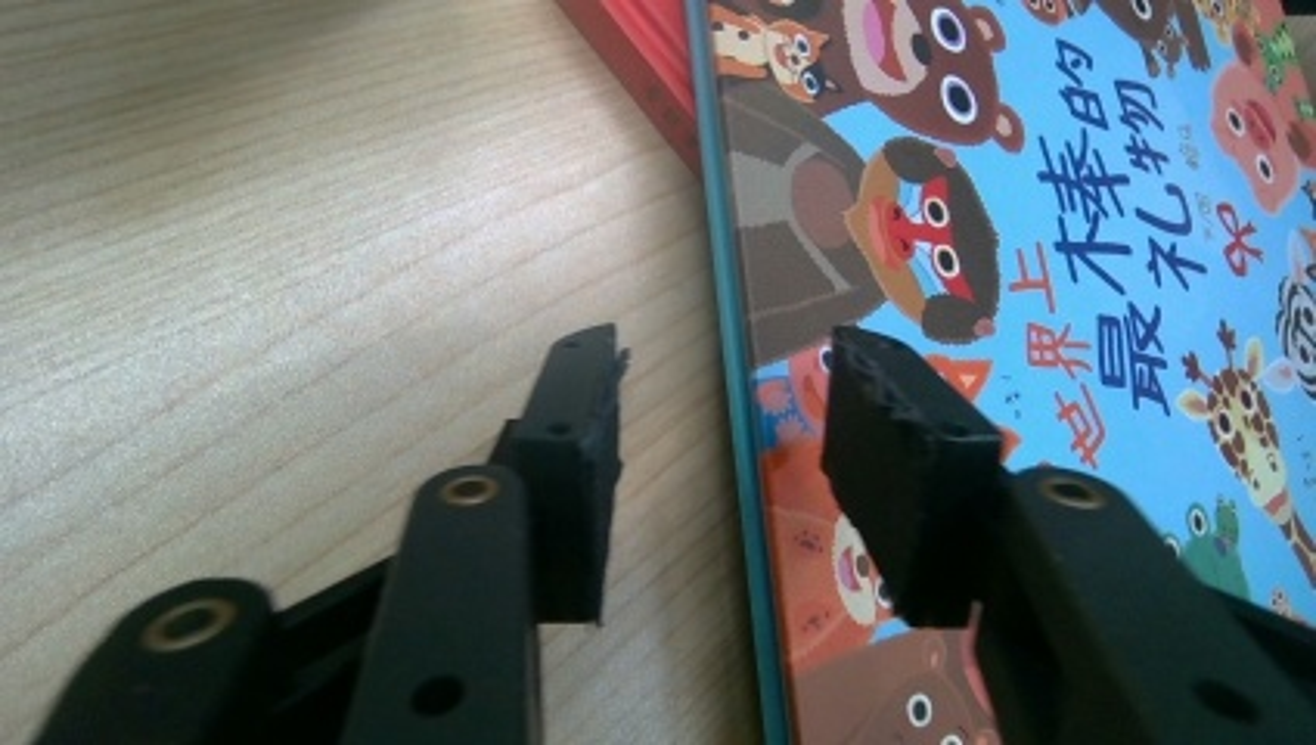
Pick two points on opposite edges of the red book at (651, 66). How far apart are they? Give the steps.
Physical span ~ 1.6 cm
Edges: (624, 89), (687, 38)
Span in the image = sqrt((687 - 624)**2 + (89 - 38)**2) = 81 px
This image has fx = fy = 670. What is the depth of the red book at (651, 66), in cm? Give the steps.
Distance from the camera = focal length * physical span / span in the image = 670 * 1.6 / 81 = 13.2 cm
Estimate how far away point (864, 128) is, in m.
0.14
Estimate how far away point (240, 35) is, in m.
0.11
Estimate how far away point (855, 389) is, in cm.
9.0
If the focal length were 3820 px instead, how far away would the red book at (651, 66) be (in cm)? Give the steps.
Distance from the camera = focal length * physical span / span in the image = 3820 * 1.6 / 81 = 75.5 cm
